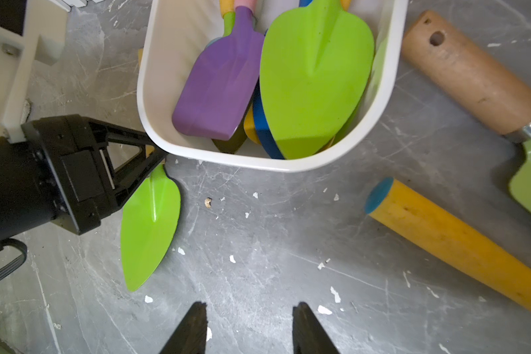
(1) What lateral offset separates the purple blade at (x=213, y=102) from the gripper's fingertips? Reply in plain English.
Solution: Roughly 2.5 cm to the left.
(2) What lateral offset separates the white glossy rounded-rectangular storage box at (x=186, y=23) from the gripper's fingertips? Reply in plain English.
Solution: Roughly 5.0 cm to the left.
(3) What lateral offset separates the brown wooden handle at (x=437, y=49) from the gripper's fingertips? Reply in plain English.
Solution: Roughly 10.8 cm to the right.
(4) Forward distance along the gripper's axis, fingertips to the white glossy rounded-rectangular storage box at (x=186, y=23)? Reply in plain English.
Solution: Approximately 16.5 cm.
